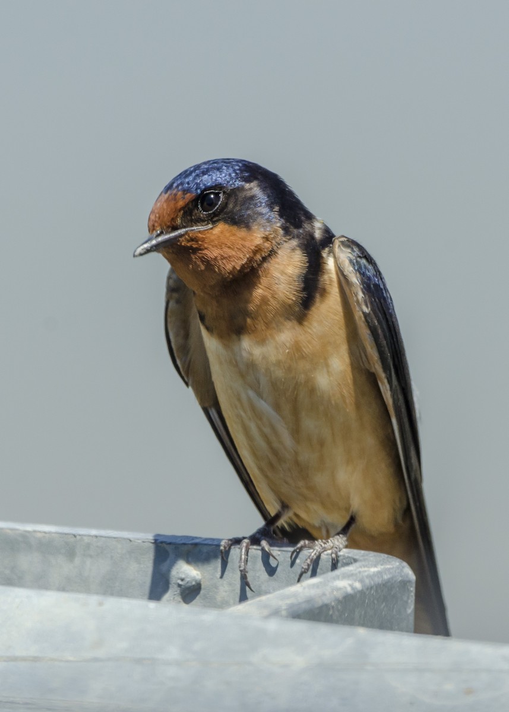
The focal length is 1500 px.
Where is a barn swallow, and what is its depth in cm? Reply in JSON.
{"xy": [294, 369], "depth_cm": 35.1}
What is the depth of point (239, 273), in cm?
35.0
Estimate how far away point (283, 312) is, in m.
0.350
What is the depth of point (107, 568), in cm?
27.3
